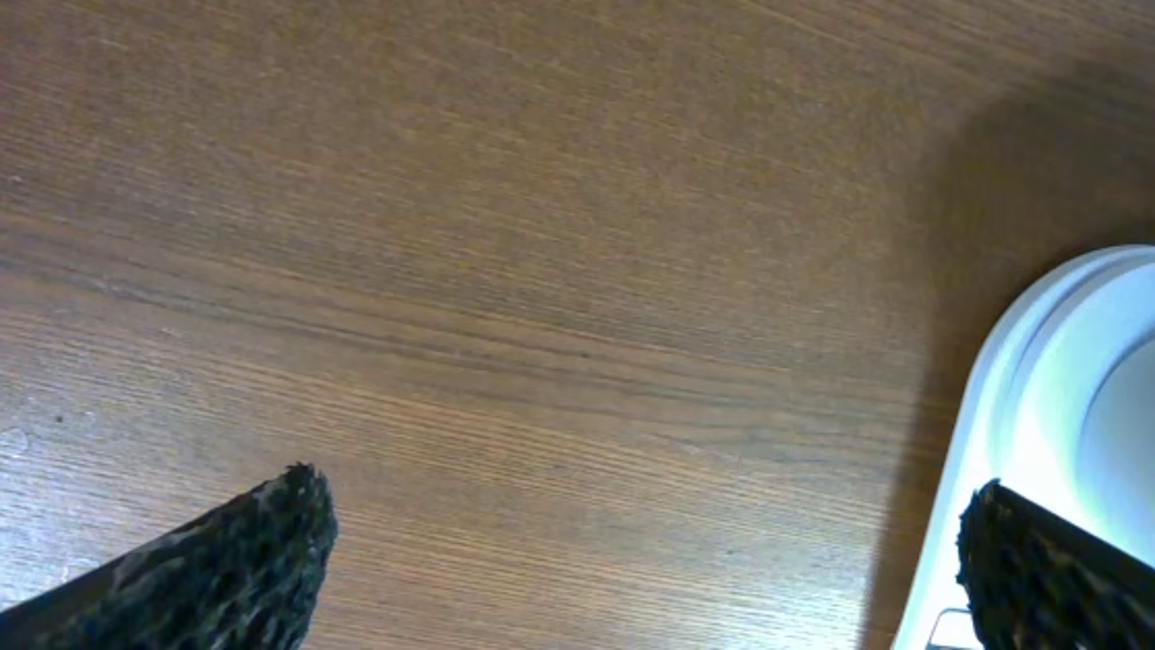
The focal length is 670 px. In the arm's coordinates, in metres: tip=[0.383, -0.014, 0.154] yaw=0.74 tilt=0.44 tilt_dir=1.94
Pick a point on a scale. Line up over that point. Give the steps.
Scale: at (1124, 294)
Where the gripper would land: (584, 347)
Offset right in the picture ≈ 0.201 m
Offset up in the picture ≈ 0.023 m
Picture right, in the arm's axes = (cos(yaw), sin(yaw)) = (cos(0.74), sin(0.74)) = (0.738, 0.674)
Picture up, in the arm's axes = (-sin(yaw), cos(yaw)) = (-0.674, 0.738)
Move = offset right * picture right + offset up * picture up = 0.201 * (0.738, 0.674) + 0.023 * (-0.674, 0.738) = (0.133, 0.152) m
Goal = tip + move = (0.383, -0.014) + (0.133, 0.152) = (0.516, 0.138) m
Length of the move = sqrt(0.133^2 + 0.152^2) = 0.202 m
Lined up before moving (within 0.02 m)? 0.202 >= 0.02, so no
